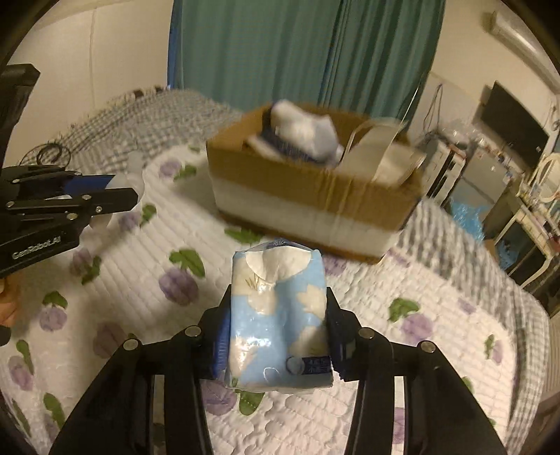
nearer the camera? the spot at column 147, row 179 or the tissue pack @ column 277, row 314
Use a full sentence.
Between the spot at column 147, row 179 and the tissue pack @ column 277, row 314, the one that comes first in depth is the tissue pack @ column 277, row 314.
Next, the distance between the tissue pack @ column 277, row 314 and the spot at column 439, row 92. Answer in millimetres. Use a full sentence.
A string stretched from the tissue pack @ column 277, row 314 to the spot at column 439, row 92 would measure 2071 mm.
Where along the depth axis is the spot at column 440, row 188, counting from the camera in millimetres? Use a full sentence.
From the lens, the spot at column 440, row 188 is about 1248 mm away.
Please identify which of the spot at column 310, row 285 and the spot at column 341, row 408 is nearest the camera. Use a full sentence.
Between the spot at column 310, row 285 and the spot at column 341, row 408, the one closer to the camera is the spot at column 310, row 285.
